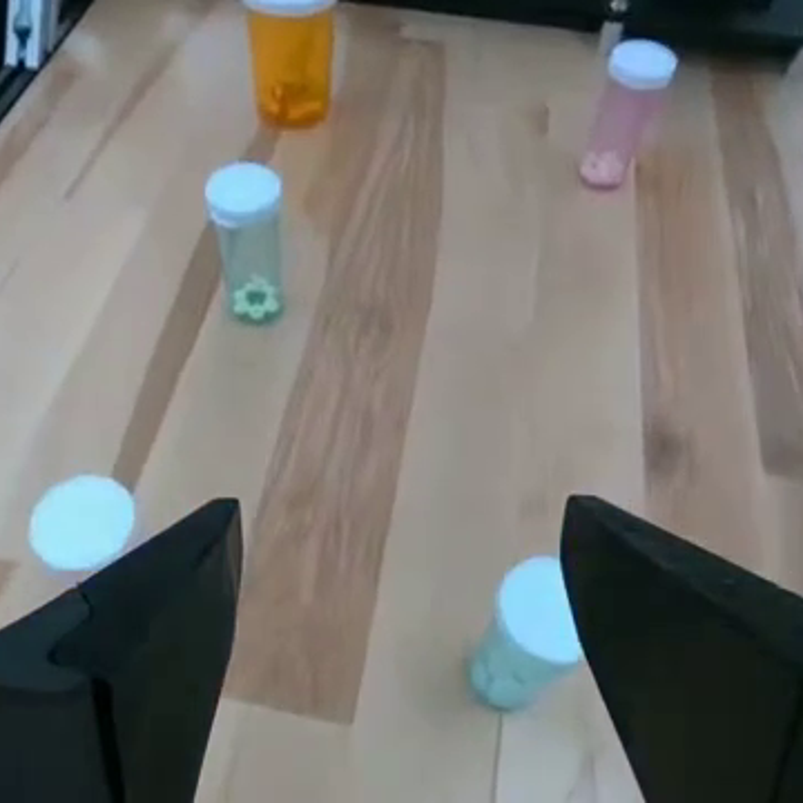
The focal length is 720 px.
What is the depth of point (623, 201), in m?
0.345
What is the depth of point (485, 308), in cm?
30.5
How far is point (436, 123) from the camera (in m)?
0.377
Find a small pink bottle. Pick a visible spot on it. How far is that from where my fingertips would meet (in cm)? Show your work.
Where the fingertips would meet: at (408, 526), depth ~ 10.9 cm
Small pink bottle: at (643, 59), depth ~ 30.4 cm
Ahead = object depth - fingertip depth = 30.4 - 10.9 = 19.5 cm
Right of the fingertips ~ 11.9 cm
Down from the fingertips ~ -16.5 cm
Straight-line distance = sqrt(ahead**2 + right**2 + down**2) = sqrt(19.5**2 + 11.9**2 + (-16.5)**2) = 28.2 cm
